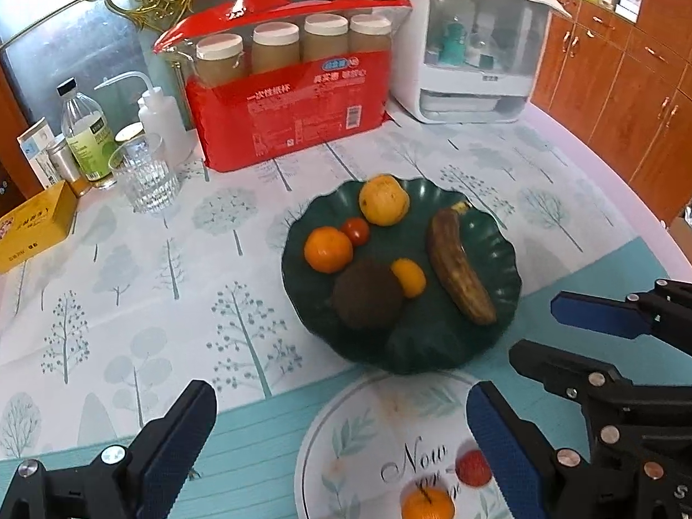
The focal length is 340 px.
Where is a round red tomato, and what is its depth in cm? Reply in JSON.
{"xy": [356, 228], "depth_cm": 35.0}
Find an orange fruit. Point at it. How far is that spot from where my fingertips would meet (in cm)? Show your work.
Where the fingertips would meet: pixel (336, 381), depth ≈ 13.1 cm
Orange fruit: pixel (328, 251), depth ≈ 32.1 cm
Ahead = object depth - fingertip depth = 32.1 - 13.1 = 19.0 cm
Right of the fingertips ≈ -0.8 cm
Down from the fingertips ≈ -7.4 cm
Total distance = sqrt(ahead^2 + right^2 + down^2) = sqrt(19.0^2 + (-0.8)^2 + (-7.4)^2) = 20.4 cm
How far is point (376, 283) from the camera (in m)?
0.28
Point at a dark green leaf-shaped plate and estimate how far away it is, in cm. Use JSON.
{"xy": [433, 336], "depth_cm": 30.4}
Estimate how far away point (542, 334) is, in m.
0.31
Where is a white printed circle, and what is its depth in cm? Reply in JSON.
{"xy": [390, 434], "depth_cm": 26.5}
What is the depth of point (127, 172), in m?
0.35
